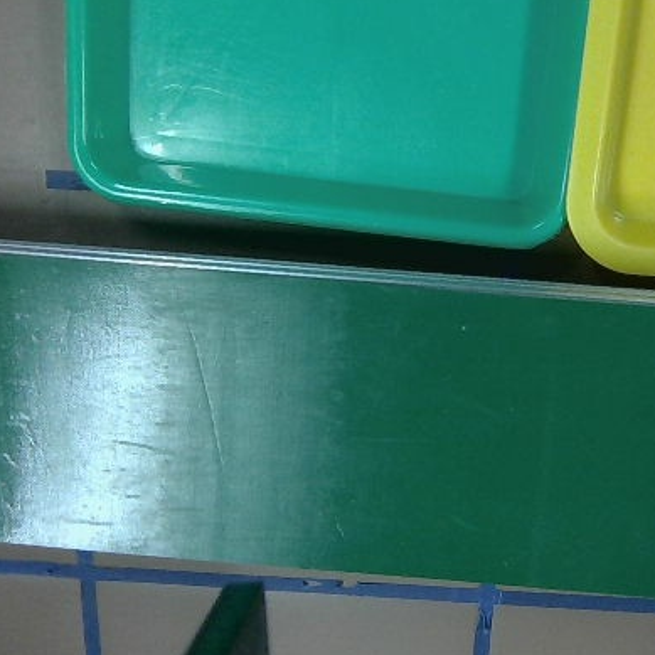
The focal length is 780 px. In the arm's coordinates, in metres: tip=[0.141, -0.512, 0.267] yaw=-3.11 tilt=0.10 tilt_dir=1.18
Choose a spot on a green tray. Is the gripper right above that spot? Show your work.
Green tray: pixel (364, 69)
Where the gripper would land: (485, 352)
Offset right in the image ≈ -0.058 m
Offset up in the image ≈ 0.132 m
Image right, in the arm's axes = (cos(yaw), sin(yaw)) = (cos(-3.11), sin(-3.11)) = (-1.000, -0.032)
Image up, in the arm's axes = (-sin(yaw), cos(yaw)) = (0.032, -1.000)
Move = offset right × image right + offset up × image up = -0.058 × (-1.000, -0.032) + 0.132 × (0.032, -1.000) = (0.062, -0.130) m
Target = tip + move = (0.141, -0.512) + (0.062, -0.130) = (0.203, -0.642) m
Distance to move = √(0.062² + (-0.130)²) = 0.144 m
Lined up (within 0.02 m)? 0.144 ≥ 0.02, so no
